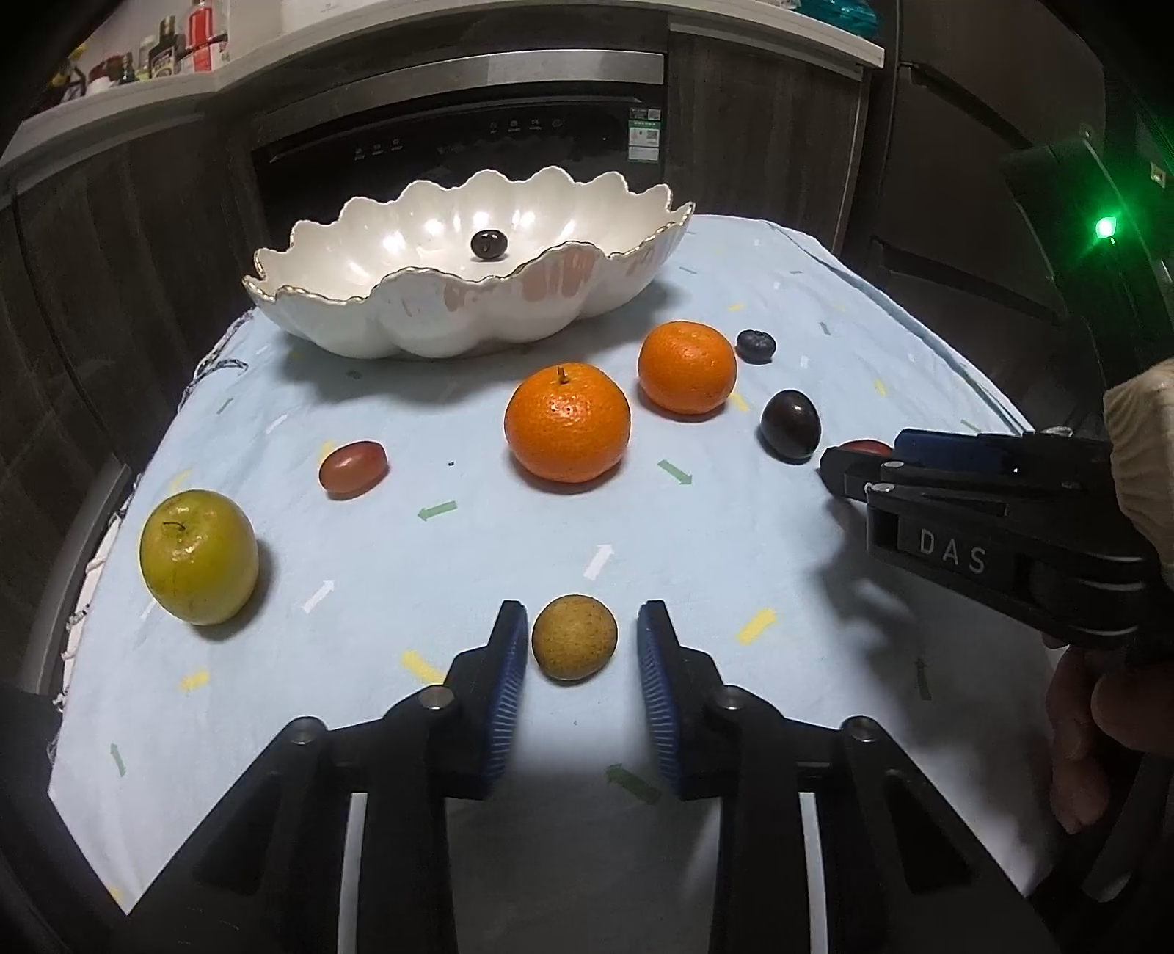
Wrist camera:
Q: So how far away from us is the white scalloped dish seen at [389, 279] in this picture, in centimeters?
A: It's 14.3 centimeters away.
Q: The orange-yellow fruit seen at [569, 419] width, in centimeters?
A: Around 4.4 centimeters across.
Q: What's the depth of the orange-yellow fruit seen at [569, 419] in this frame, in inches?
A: Roughly 5.8 inches from the viewpoint.
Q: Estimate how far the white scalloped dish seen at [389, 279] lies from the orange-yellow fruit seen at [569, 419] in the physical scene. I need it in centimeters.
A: Around 8.8 centimeters, point to point.
